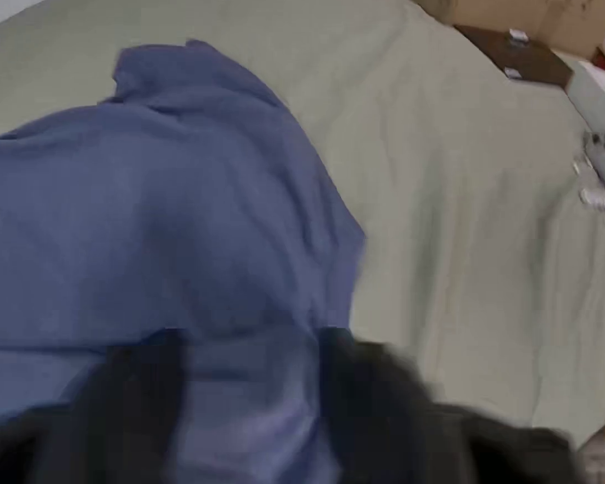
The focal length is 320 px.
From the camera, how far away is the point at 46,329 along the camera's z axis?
0.144 meters

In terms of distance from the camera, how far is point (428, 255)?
0.242 metres

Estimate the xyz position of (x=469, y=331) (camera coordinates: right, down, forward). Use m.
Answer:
(0.127, 0.069, 0.216)

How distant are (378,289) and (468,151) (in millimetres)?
185

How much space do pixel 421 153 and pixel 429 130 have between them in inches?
1.49

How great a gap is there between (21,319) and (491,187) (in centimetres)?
40.0

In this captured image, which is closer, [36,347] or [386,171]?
[36,347]

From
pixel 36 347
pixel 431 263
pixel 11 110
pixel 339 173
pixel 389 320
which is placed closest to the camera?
pixel 36 347

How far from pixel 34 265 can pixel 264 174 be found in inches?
6.46

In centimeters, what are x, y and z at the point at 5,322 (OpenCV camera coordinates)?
(-18.7, 6.0, 13.8)

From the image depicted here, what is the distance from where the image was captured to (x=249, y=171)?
0.614 feet

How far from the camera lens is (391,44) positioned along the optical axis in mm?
380

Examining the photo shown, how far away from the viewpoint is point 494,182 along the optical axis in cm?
28.0

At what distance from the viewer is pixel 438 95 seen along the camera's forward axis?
334mm

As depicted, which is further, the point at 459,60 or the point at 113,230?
the point at 459,60

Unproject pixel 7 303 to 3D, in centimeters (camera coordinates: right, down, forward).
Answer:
(-18.8, 4.9, 14.2)

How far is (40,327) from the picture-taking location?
5.64 inches

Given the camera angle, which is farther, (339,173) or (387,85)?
(387,85)

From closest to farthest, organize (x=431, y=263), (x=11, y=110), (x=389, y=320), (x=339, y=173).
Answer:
(x=389, y=320) → (x=431, y=263) → (x=339, y=173) → (x=11, y=110)

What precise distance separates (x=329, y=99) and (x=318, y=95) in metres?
0.012

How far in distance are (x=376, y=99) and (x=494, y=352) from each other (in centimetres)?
27.3

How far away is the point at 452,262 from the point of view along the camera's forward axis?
0.791 feet

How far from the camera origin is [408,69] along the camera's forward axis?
354mm
